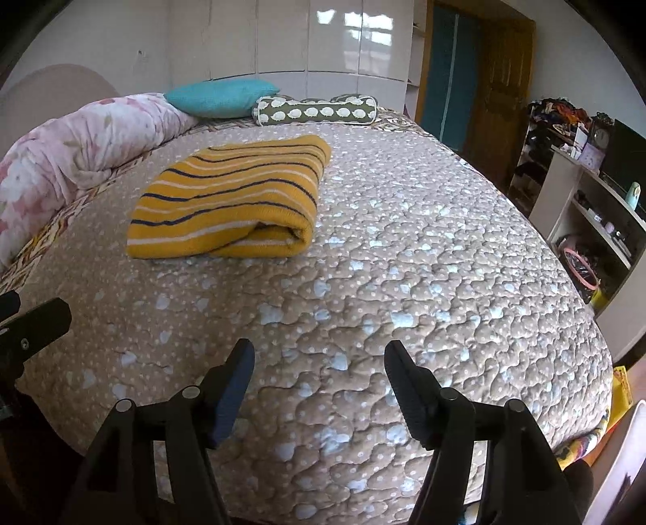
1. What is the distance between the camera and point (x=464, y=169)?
47cm
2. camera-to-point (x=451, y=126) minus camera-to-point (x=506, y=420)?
241cm
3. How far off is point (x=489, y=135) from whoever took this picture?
199cm
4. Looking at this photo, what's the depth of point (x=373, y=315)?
19cm
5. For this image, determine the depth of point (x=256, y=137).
57cm
